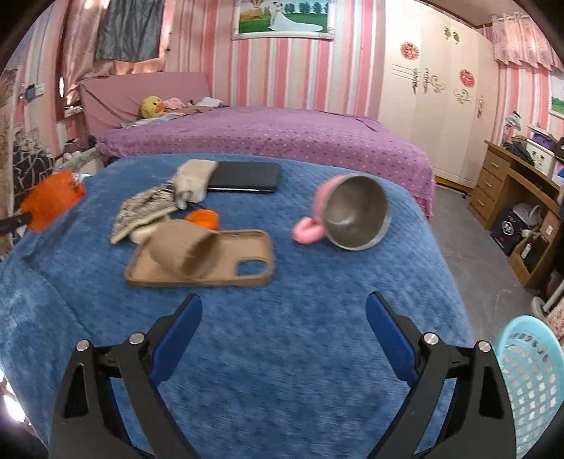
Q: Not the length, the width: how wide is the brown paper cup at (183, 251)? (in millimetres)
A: 54
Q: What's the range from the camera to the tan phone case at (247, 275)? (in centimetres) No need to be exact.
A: 18
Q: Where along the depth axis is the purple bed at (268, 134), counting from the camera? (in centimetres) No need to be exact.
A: 90
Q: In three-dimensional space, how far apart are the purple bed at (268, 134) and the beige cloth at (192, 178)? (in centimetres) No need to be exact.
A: 70
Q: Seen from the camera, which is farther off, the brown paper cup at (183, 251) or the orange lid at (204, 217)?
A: orange lid
